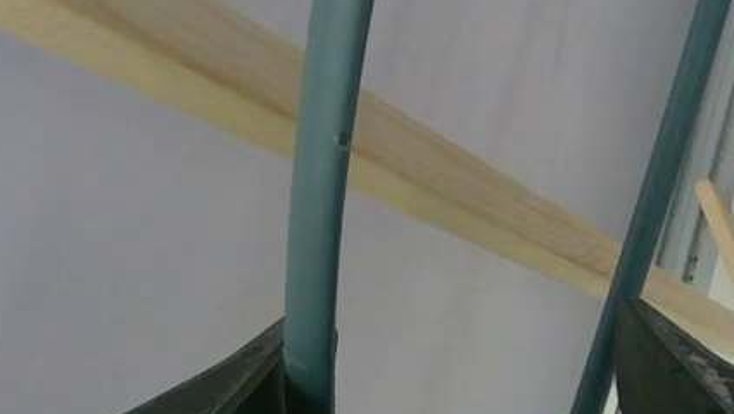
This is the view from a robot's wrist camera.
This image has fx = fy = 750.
What's the depth to pixel [413, 21] (mm)?

From the look of it, pixel [413, 21] is 392 mm from the camera.

Find the depth of pixel [456, 373]. Measure in mm.

Relative to the camera, pixel [456, 373] sits at a depth of 454 mm.

How far back from the lens is pixel [715, 163] (mm)?

Seen from the camera, pixel [715, 163] lies at a depth of 537 mm.

